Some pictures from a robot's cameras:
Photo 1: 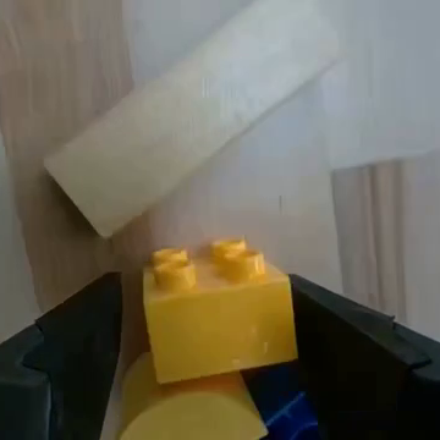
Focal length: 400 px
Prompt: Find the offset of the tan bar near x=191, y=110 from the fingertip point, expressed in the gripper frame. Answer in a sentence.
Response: Relative to the jaws and in their own frame, the tan bar near x=191, y=110 is 0.5 cm left, 4.7 cm up and 0.3 cm forward.

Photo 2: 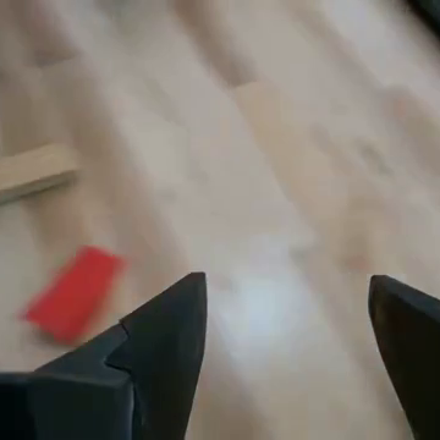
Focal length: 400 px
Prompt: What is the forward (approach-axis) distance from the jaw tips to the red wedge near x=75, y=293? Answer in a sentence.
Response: In the pointing direction, the distance still to close between the jaws and the red wedge near x=75, y=293 is 11.1 cm.

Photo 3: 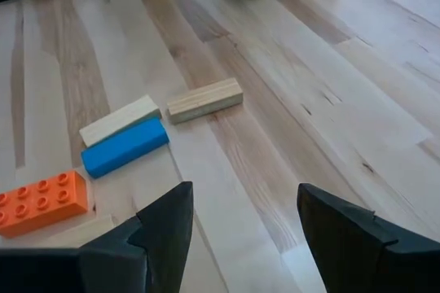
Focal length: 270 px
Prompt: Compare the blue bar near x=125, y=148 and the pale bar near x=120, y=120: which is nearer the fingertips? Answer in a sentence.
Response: Between the blue bar near x=125, y=148 and the pale bar near x=120, y=120, my fingertips are closest to the blue bar.

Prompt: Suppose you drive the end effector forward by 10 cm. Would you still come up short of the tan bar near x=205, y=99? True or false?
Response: True

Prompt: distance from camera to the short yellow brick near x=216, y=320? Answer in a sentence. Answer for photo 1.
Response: Seen from the camera, the short yellow brick near x=216, y=320 lies at a depth of 7.9 cm.

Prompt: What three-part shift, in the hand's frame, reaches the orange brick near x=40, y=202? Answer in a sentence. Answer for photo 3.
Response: In the end effector's own frame, reaching the orange brick near x=40, y=202 takes a move of 15.3 cm left, 5.5 cm down and 8.0 cm forward.

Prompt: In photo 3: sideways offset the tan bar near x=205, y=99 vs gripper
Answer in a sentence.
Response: The lateral shift required before the jaws line up with the tan bar near x=205, y=99 is 2.8 cm left.

